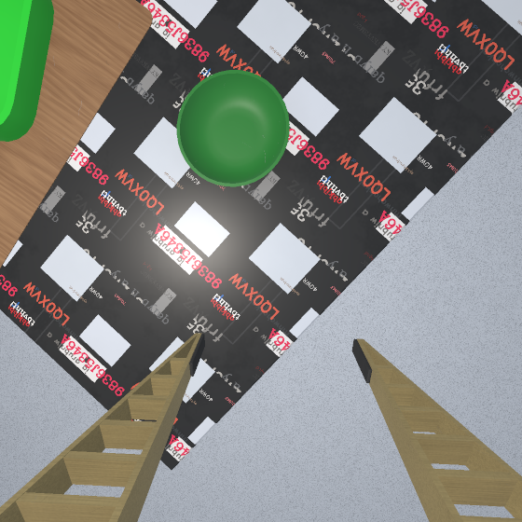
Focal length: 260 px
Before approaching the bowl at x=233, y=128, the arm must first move 4.3 cm to the left and 13.1 cm up.
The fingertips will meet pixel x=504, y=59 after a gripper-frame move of 21.0 cm to the right, 18.9 cm up and 17.3 cm forward.
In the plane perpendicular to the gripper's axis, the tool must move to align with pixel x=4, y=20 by 28.2 cm to the left and 23.7 cm up.
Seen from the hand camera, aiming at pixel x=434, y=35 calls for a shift up.
